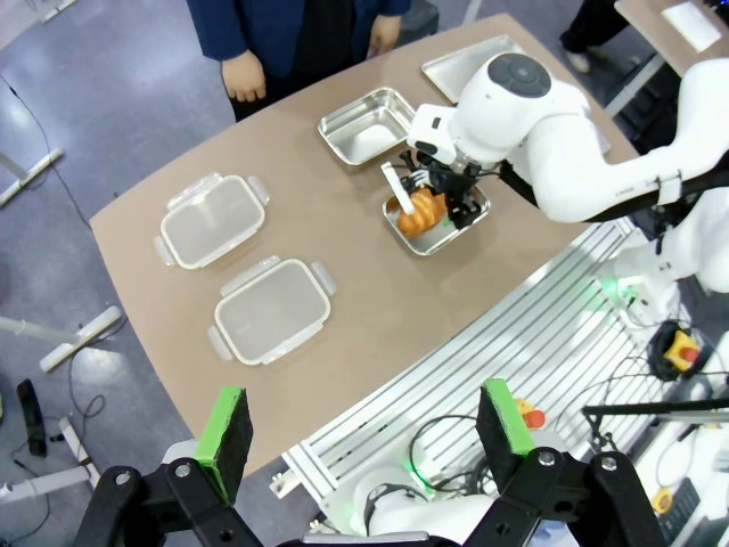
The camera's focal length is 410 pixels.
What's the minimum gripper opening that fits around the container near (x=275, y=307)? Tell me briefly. Roughly 164 mm.
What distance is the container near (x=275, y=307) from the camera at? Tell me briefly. Roughly 713 mm.
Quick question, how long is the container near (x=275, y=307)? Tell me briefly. Maybe 240 mm.
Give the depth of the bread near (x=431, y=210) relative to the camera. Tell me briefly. Close to 661 mm.
